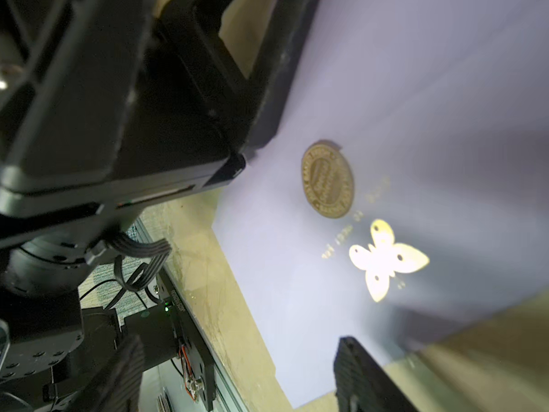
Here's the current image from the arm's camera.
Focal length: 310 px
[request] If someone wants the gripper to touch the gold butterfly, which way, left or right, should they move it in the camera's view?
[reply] right
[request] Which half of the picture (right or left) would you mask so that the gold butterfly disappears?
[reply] right
